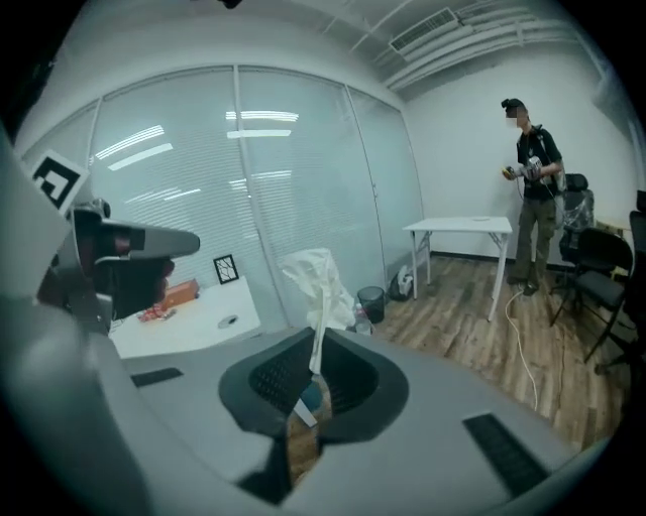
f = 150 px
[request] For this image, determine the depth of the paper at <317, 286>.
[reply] I'd say 4.5 inches.
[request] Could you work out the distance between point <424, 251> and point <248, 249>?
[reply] About 91.1 inches apart.
